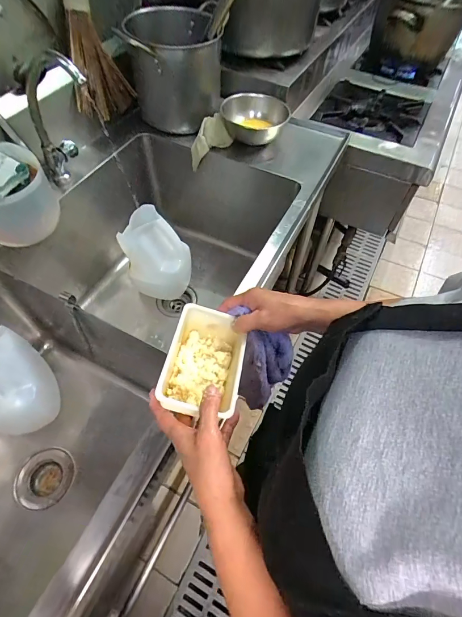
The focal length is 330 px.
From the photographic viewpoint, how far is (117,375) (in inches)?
31.44

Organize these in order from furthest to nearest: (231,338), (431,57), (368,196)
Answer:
(431,57) → (368,196) → (231,338)

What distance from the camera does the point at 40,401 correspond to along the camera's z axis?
0.688 metres

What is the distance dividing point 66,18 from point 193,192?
1.451 ft

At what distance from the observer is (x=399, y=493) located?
0.579ft

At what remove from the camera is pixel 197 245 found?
105.7cm

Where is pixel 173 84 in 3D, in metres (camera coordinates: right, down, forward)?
(-0.136, -0.531, 0.789)

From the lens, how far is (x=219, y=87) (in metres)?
0.860

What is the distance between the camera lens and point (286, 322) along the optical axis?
0.414 meters

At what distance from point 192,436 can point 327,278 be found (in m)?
1.332

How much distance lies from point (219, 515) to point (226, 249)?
0.839m

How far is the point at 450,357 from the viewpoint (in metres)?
0.208

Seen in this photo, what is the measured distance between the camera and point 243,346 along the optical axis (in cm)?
42.4

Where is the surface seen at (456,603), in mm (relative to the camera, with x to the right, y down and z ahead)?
(95, 124, 140)

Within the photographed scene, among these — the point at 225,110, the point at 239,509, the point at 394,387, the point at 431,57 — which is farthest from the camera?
the point at 431,57

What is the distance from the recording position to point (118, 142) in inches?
36.21

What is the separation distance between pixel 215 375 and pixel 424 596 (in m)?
0.310

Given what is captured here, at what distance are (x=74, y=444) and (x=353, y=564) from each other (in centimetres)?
83.8

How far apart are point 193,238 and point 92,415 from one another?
1.968 feet

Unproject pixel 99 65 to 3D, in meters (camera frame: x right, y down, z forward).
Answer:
(-0.307, -0.565, 0.771)

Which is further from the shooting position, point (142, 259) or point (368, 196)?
point (368, 196)

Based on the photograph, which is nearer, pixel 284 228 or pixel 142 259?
pixel 284 228
